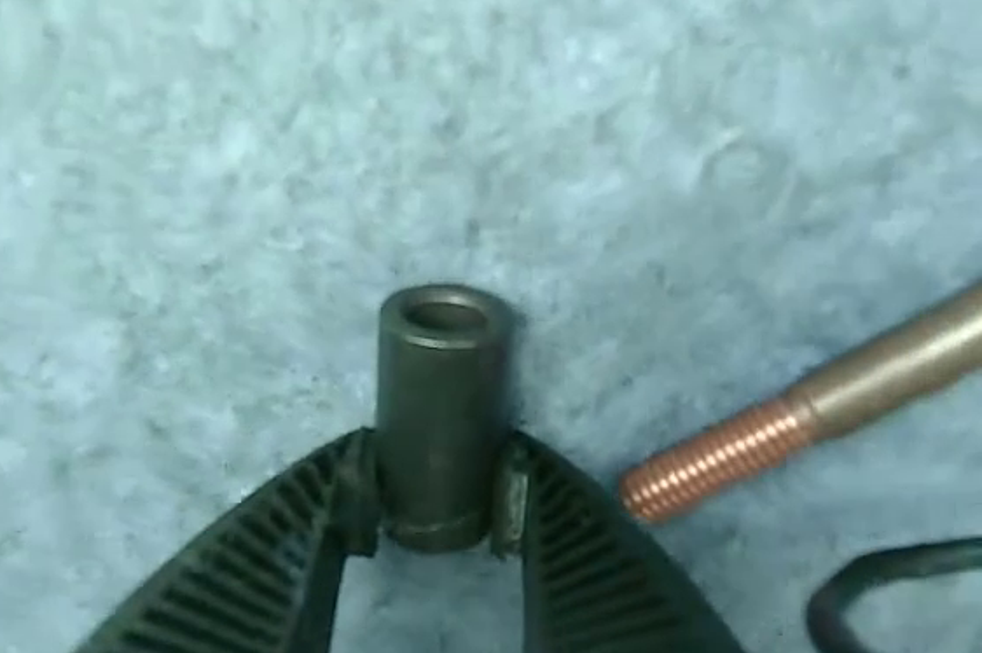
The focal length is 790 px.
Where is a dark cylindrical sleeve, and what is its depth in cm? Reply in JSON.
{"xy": [442, 405], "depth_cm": 9.8}
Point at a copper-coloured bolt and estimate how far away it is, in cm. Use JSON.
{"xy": [801, 416], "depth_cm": 10.6}
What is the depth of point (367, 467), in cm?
10.7
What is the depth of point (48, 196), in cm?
10.7
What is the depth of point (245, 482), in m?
0.123
